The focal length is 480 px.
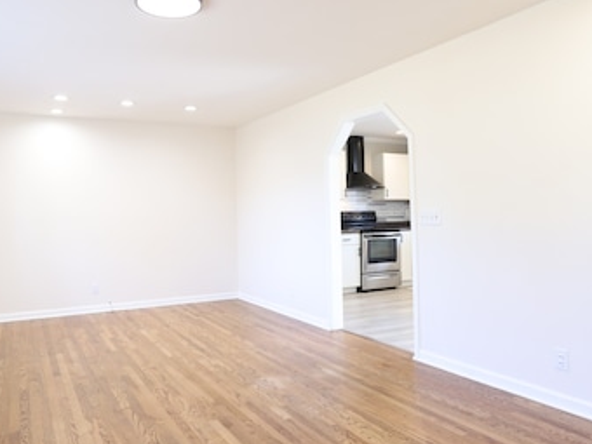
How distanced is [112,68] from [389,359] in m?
3.36

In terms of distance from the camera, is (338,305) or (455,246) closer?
(455,246)

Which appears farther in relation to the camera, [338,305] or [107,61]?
[338,305]

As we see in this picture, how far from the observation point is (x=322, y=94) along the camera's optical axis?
504 cm

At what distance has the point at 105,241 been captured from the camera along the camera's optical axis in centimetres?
606

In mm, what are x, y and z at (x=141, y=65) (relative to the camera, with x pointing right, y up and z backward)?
(-1293, 1306, -3870)

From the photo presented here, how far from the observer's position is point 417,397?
125 inches

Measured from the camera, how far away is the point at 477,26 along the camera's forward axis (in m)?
3.36

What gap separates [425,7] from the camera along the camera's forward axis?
118 inches

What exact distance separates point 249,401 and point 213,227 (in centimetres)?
396

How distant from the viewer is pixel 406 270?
25.9ft

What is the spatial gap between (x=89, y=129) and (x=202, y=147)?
152cm

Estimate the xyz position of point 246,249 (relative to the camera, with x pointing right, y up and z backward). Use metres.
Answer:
(-0.72, -0.39, -6.74)

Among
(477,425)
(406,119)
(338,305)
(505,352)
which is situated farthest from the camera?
(338,305)

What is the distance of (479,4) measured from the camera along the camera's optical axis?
118 inches

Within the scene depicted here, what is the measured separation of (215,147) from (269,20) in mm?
3841

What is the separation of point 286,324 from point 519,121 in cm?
315

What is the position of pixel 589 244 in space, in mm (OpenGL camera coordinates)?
(1674, -126, -2867)

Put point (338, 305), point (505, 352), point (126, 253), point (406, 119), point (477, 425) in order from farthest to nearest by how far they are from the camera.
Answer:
point (126, 253), point (338, 305), point (406, 119), point (505, 352), point (477, 425)

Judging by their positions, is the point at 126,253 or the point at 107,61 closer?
the point at 107,61

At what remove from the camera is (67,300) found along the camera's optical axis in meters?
5.84

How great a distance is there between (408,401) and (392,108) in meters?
2.36

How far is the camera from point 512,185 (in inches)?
128
